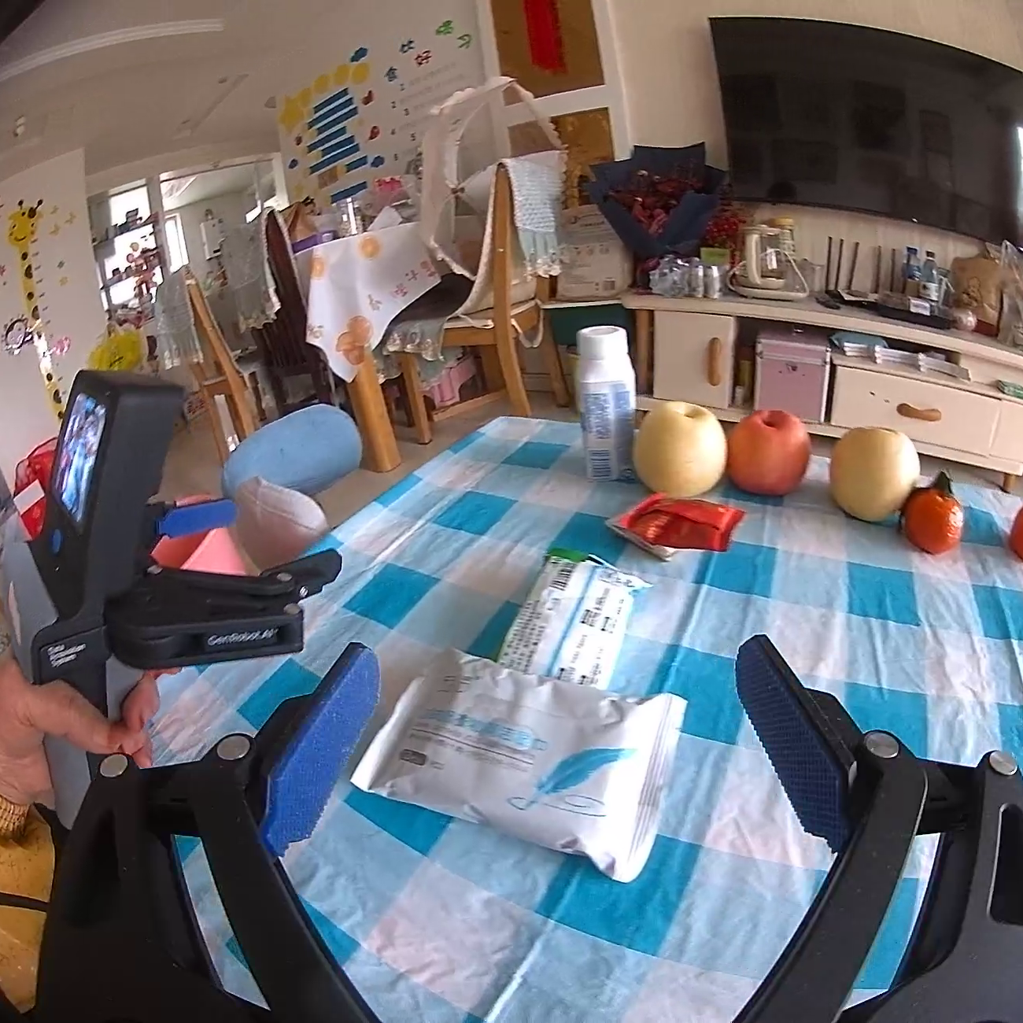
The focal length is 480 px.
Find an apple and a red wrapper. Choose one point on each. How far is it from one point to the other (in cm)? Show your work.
Apple: at (679, 445), depth ~ 36.8 cm
Red wrapper: at (662, 520), depth ~ 33.3 cm
Gap in the image plane ~ 6.2 cm
Depth gap = 36.8 - 33.3 = 3.5 cm
Total distance = sqrt(gap in the image plane**2 + depth gap**2) = sqrt(6.2**2 + 3.5**2) = 7.1 cm
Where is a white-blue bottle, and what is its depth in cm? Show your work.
Location: (604, 371)
Opposite edges: (577, 403), (634, 403)
Size in the image = 634 - 577 = 57 px
Real size ~ 4.8 cm
Depth = focal length * real size / size in the image = 480 * 4.8 / 57 = 40.4 cm
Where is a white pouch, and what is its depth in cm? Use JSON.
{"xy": [548, 762], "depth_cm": 19.5}
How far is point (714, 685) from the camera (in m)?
0.244
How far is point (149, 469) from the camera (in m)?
0.126
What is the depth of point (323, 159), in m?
1.812
